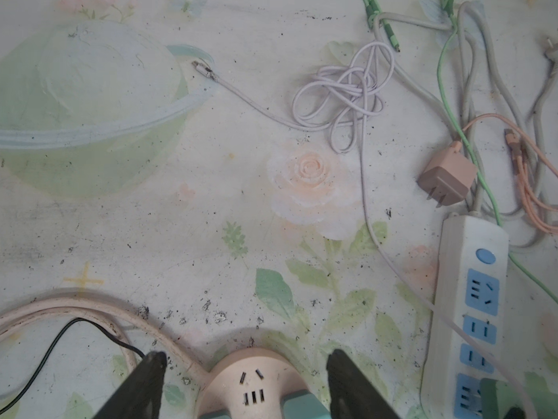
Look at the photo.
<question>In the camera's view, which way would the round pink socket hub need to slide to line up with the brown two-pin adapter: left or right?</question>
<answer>right</answer>
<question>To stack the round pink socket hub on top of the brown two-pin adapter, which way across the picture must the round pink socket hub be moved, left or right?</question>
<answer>right</answer>
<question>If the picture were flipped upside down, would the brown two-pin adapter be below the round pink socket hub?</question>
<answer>yes</answer>
